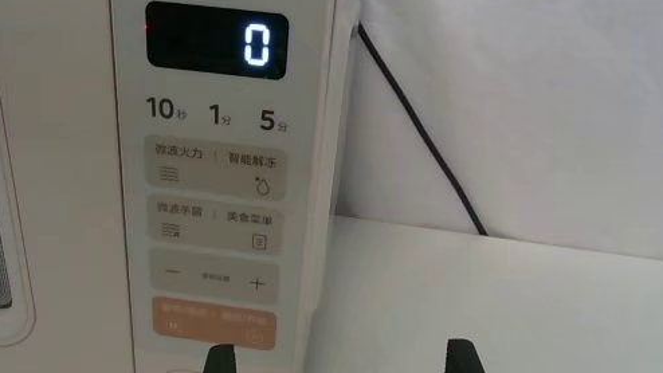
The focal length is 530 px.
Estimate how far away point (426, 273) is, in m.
0.465
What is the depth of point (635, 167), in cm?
47.9
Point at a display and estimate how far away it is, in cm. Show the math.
Pixel: (219, 39)
Endpoints: (147, 33), (287, 48)
Span in the image = √((287 − 147)² + (48 − 33)²) = 141 px
Real span ≈ 5.2 cm
Distance from the camera = focal length × real span / span in the image = 530 × 5.2 / 141 = 19.5 cm
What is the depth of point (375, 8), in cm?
45.2
